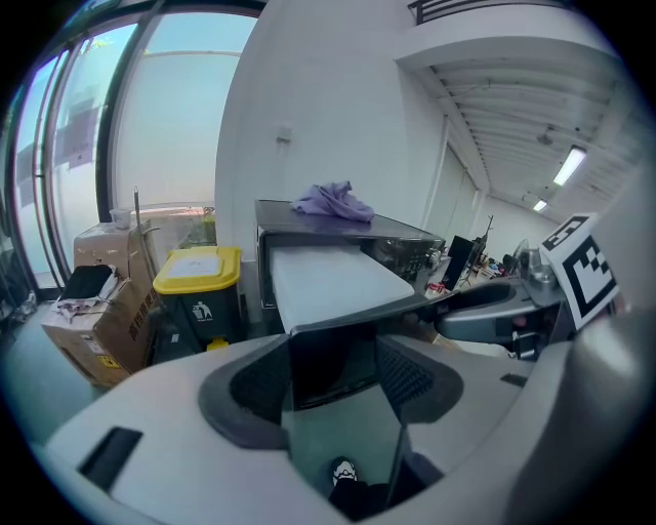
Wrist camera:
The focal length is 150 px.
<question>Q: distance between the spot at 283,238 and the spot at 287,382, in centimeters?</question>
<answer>Estimated: 18.6 centimetres.</answer>
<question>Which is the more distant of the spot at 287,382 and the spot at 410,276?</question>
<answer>Looks like the spot at 410,276.</answer>
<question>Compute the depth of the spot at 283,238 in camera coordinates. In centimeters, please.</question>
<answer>About 22.5 centimetres.</answer>
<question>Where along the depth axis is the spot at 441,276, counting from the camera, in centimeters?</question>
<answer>Roughly 174.1 centimetres from the viewpoint.</answer>
